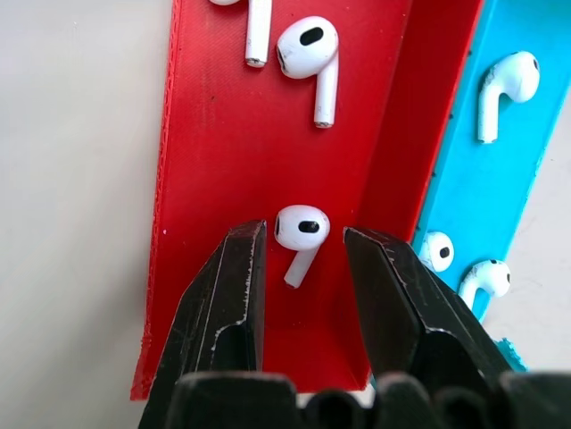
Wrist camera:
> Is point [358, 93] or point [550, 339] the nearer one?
Point [358, 93].
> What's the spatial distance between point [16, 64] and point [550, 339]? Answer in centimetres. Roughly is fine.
~24 cm.
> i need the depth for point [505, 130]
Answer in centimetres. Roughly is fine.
~13 cm.
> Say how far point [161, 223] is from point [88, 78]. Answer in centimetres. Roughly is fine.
~4 cm.
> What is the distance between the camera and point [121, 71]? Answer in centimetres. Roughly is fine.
~10 cm.
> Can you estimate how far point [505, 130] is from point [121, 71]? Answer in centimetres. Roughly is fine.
~13 cm.
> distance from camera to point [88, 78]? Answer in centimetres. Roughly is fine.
~9 cm.
